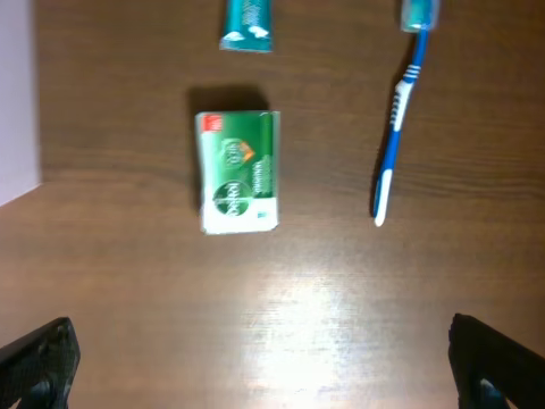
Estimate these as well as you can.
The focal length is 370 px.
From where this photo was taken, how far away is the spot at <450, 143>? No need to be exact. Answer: 32 cm
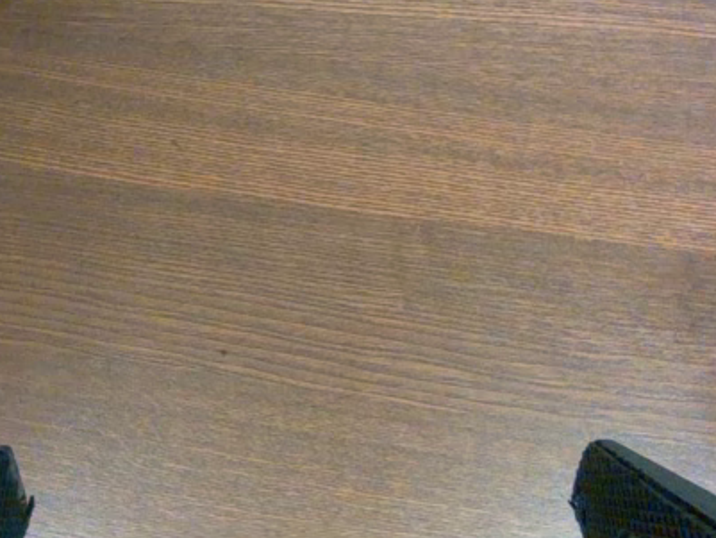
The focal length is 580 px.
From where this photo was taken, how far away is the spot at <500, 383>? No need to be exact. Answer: 33 cm
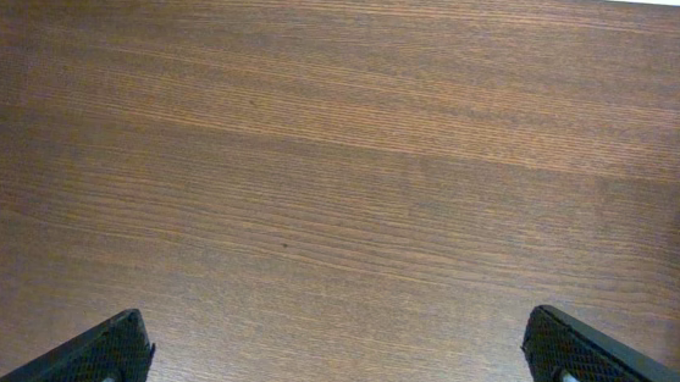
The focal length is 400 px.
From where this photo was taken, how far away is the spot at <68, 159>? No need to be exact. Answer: 36 cm
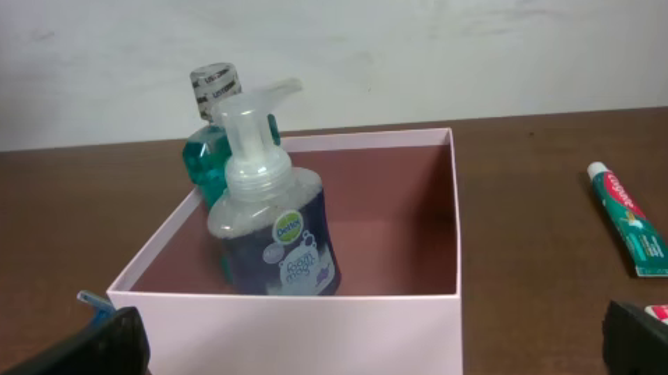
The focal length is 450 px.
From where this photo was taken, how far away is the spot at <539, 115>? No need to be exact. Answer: 58 cm
